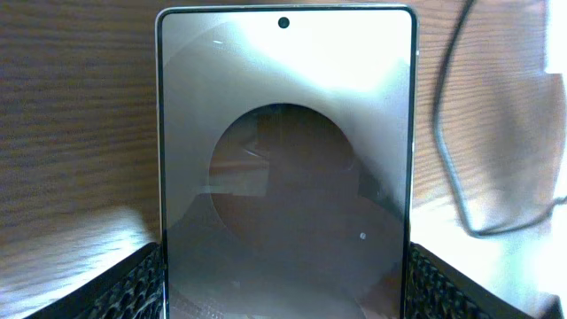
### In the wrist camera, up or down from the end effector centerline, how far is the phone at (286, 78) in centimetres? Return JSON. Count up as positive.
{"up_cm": 5.7}

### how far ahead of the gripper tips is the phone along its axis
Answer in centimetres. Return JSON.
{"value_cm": 1.4}

